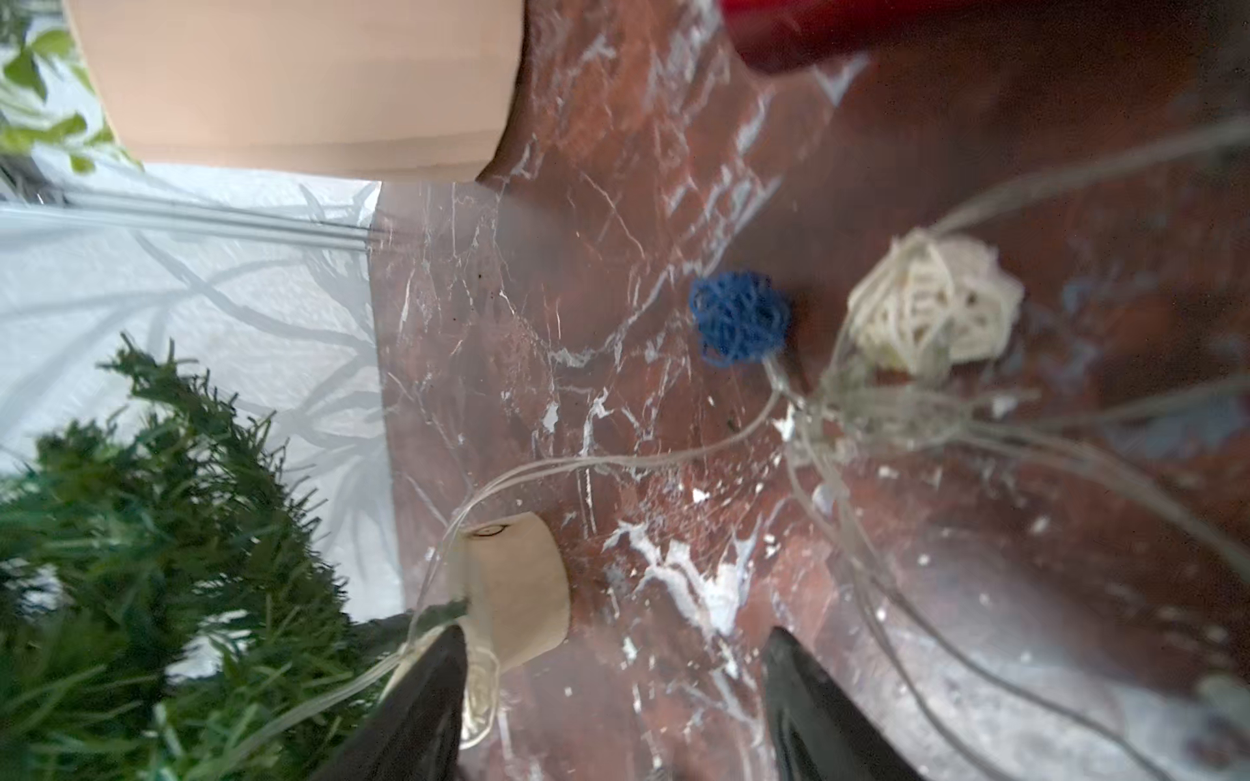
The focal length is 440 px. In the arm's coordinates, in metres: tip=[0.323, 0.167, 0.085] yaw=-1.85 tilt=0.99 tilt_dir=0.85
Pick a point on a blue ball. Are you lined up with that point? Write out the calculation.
Blue ball: at (739, 310)
Spot straight below the gripper: (807, 551)
Offset right in the image ≈ -0.008 m
Offset up in the image ≈ 0.069 m
Image right, in the arm's axes = (cos(yaw), sin(yaw)) = (cos(-1.85), sin(-1.85)) = (-0.276, -0.961)
Image up, in the arm's axes = (-sin(yaw), cos(yaw)) = (0.961, -0.276)
Move = offset right × image right + offset up × image up = -0.008 × (-0.276, -0.961) + 0.069 × (0.961, -0.276) = (0.069, -0.011) m
Goal = tip + move = (0.323, 0.167) + (0.069, -0.011) = (0.392, 0.156) m
Length of the move = √(0.069² + (-0.011)²) = 0.070 m
Lined up (within 0.02 m)? 0.070 ≥ 0.02, so no
